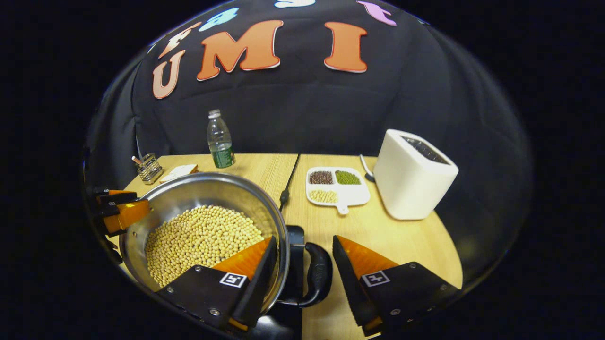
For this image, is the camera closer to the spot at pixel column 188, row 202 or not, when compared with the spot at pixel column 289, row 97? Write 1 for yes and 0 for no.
1
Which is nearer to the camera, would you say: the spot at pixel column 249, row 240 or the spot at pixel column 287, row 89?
spot at pixel column 249, row 240
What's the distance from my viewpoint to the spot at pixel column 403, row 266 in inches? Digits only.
2.6
